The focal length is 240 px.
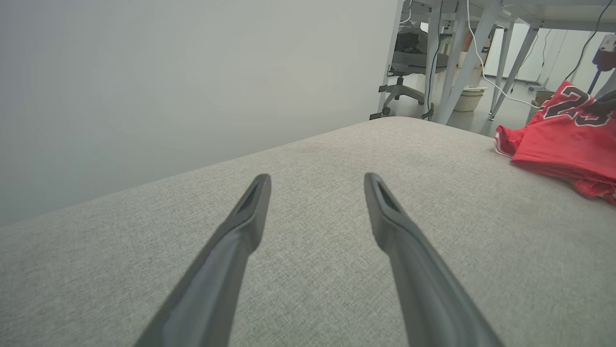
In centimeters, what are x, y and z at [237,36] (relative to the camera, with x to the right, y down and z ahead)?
(-12.2, -22.9, 41.4)

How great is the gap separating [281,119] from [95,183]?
36.3 cm

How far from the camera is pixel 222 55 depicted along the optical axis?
0.412m

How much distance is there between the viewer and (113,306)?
114 mm

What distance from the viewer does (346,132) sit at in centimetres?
42.6

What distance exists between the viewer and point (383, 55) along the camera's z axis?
0.655 m

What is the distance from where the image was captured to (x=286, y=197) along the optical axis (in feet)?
0.701

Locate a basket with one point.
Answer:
[467,96]

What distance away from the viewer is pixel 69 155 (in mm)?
344

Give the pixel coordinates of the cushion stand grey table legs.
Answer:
[469,63]

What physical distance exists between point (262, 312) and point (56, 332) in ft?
0.311

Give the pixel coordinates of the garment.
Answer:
[558, 135]

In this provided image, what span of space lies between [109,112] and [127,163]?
0.298ft

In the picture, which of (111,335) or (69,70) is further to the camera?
(69,70)

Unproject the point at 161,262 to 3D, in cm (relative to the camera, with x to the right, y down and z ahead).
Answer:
(-8.8, 5.9, 14.0)

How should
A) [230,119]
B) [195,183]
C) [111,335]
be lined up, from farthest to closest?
[230,119] > [195,183] > [111,335]

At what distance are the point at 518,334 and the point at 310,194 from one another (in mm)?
166

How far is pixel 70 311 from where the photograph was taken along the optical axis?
0.355 feet

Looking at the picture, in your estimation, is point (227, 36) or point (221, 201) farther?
point (227, 36)

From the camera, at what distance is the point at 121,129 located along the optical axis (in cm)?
37.2
